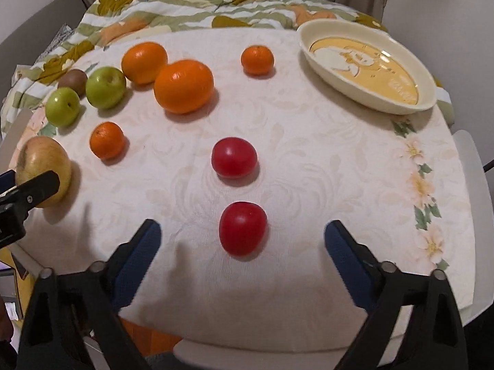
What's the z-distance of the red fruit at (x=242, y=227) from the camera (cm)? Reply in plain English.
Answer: From where the picture was taken, the red fruit at (x=242, y=227) is about 11.8 cm away.
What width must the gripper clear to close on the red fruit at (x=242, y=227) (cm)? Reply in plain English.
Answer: A gripper closing on the red fruit at (x=242, y=227) needs an opening of about 2.8 cm.
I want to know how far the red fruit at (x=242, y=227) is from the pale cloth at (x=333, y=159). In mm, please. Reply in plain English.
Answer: From the red fruit at (x=242, y=227) to the pale cloth at (x=333, y=159) it is 99 mm.
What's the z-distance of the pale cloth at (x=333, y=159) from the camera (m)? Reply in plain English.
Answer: The pale cloth at (x=333, y=159) sits 0.165 m from the camera.
